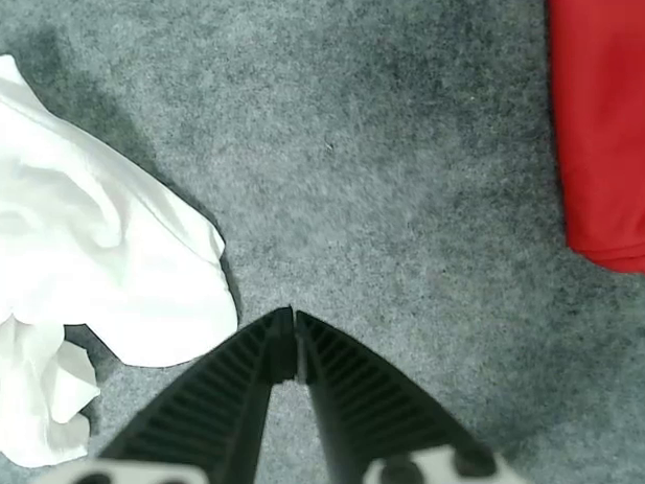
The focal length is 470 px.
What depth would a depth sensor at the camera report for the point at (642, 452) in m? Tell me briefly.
About 0.245m.

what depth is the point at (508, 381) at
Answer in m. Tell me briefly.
Depth: 0.240m.

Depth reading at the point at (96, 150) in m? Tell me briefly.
That's 0.200m.

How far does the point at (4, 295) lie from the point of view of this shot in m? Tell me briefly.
It's about 0.182m away.

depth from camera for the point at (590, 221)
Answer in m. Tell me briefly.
Looks like 0.193m.

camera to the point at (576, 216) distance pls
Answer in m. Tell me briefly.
About 0.199m.

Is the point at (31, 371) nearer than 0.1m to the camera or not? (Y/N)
N.

